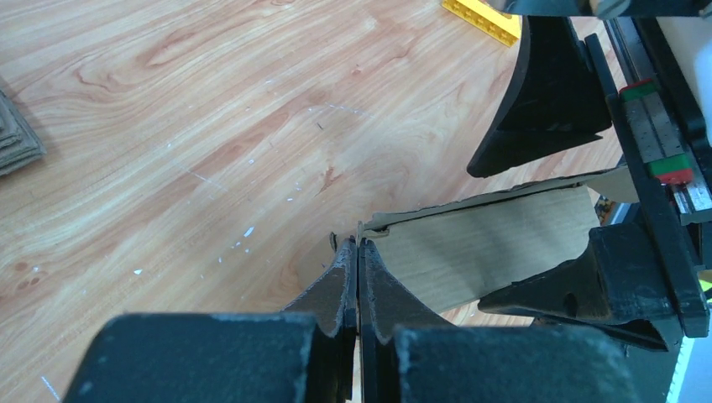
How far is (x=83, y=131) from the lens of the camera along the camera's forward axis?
238 mm

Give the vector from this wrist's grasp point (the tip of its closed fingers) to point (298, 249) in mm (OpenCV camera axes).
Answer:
(-44, 15, 110)

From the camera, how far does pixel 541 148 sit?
19.9 centimetres

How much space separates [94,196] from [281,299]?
136mm

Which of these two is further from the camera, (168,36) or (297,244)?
(168,36)

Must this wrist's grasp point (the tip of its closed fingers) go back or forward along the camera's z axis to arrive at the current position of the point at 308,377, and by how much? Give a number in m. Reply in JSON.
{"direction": "back", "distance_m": 0.118}

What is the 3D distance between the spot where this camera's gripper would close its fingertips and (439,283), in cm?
4.9

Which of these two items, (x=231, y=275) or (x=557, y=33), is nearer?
(x=557, y=33)

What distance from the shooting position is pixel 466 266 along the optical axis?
0.179 meters

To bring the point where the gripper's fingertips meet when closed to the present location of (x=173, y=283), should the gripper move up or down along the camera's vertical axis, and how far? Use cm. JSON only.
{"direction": "down", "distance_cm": 3.2}

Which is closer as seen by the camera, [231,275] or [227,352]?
[227,352]

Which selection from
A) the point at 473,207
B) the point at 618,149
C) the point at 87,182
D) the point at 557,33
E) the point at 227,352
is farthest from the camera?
the point at 618,149

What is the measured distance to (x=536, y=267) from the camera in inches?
7.62

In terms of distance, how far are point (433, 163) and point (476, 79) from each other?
12.6cm

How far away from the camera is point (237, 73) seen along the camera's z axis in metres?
0.291

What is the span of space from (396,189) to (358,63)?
0.127 m

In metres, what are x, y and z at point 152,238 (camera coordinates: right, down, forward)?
(-0.134, 0.022, 0.230)

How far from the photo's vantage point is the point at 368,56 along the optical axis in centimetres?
34.4

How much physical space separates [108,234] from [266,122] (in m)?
0.133

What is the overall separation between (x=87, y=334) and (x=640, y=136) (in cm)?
27.1

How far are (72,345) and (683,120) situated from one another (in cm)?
28.7

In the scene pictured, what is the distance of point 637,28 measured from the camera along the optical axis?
0.109 metres

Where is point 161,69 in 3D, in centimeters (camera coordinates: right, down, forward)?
(-15.1, -10.2, 27.1)

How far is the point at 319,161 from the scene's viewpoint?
289 millimetres

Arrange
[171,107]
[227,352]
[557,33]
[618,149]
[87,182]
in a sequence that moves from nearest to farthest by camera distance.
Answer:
[227,352] < [557,33] < [87,182] < [171,107] < [618,149]

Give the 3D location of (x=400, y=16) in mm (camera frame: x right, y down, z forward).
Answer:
(40, -197, 378)

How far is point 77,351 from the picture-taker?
0.199 m
